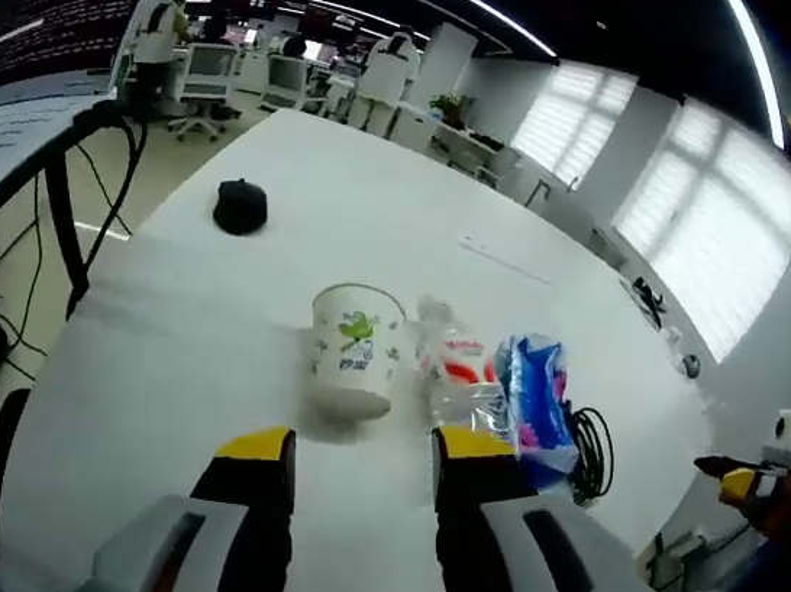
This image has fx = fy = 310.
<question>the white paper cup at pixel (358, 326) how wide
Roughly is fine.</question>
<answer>6 centimeters</answer>
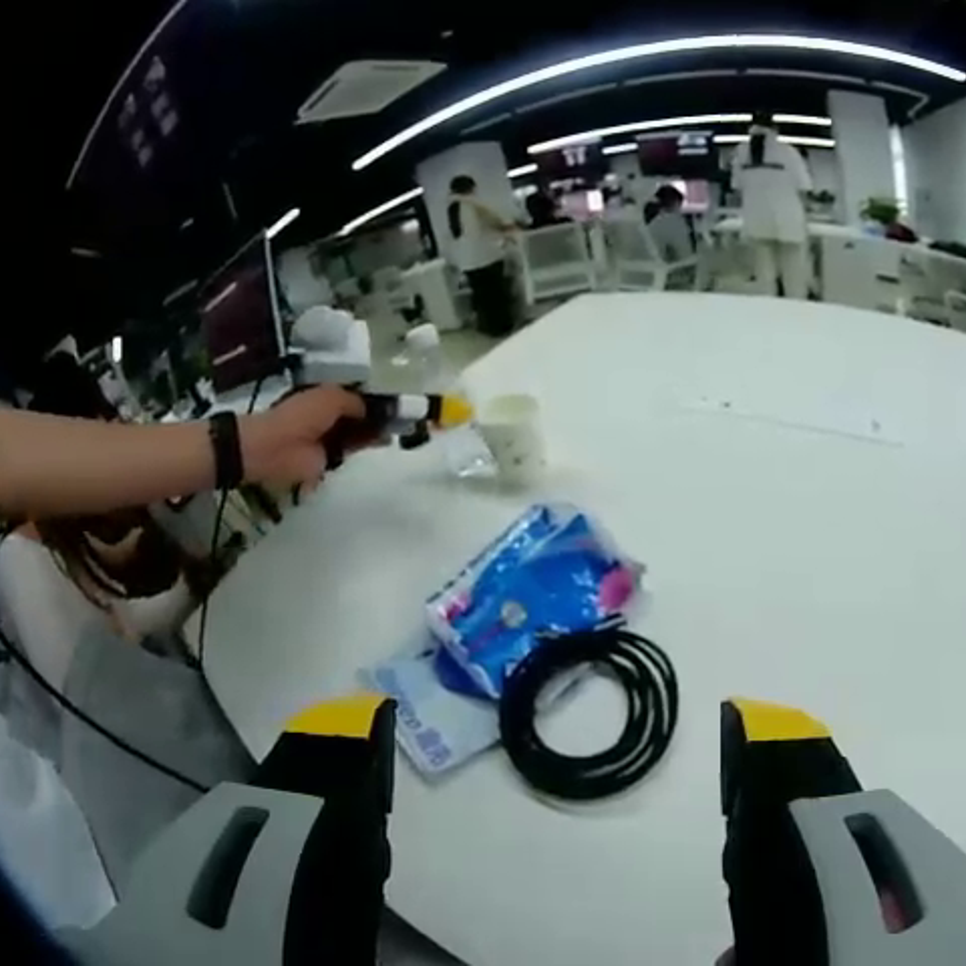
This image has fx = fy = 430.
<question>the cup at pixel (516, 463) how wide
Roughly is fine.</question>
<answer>6 centimeters</answer>
